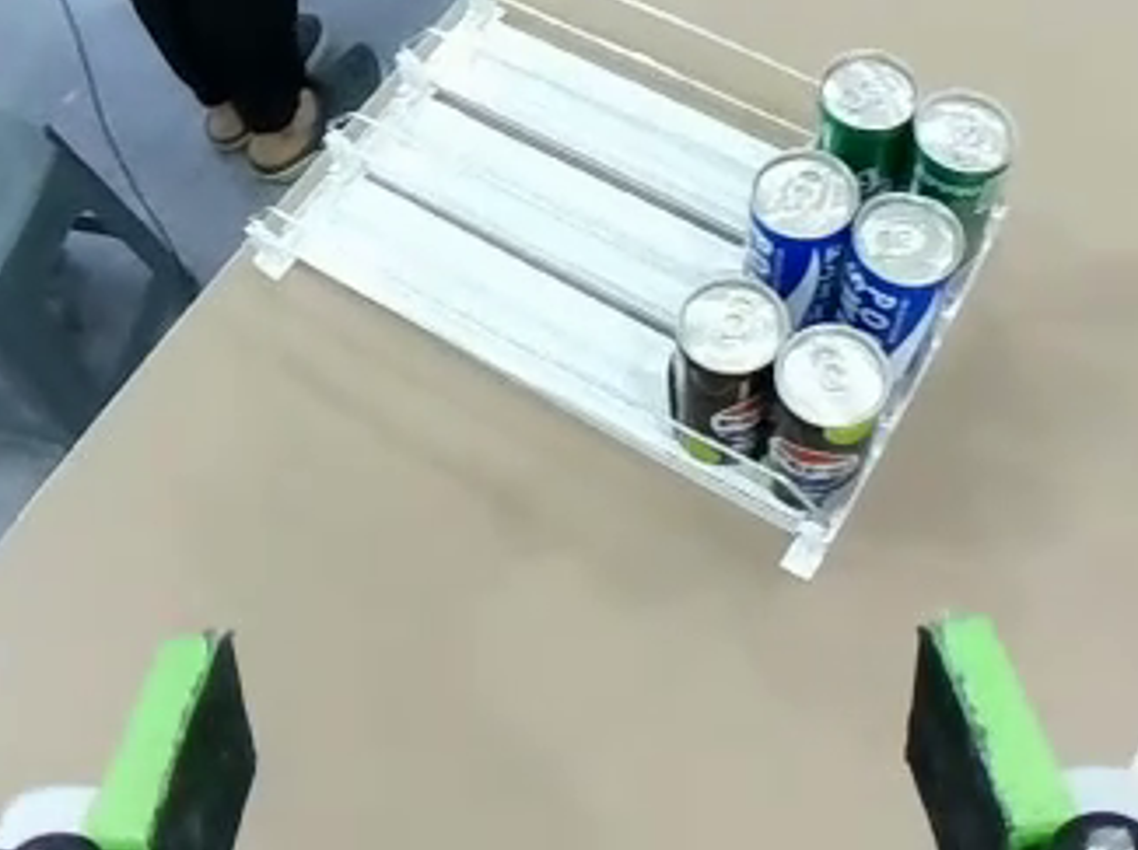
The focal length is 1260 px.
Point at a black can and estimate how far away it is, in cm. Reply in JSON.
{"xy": [730, 320], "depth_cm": 57.7}
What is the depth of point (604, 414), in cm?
68.0
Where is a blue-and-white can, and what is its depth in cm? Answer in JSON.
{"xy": [807, 194], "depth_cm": 58.7}
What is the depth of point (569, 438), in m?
0.683
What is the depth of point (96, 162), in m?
1.905
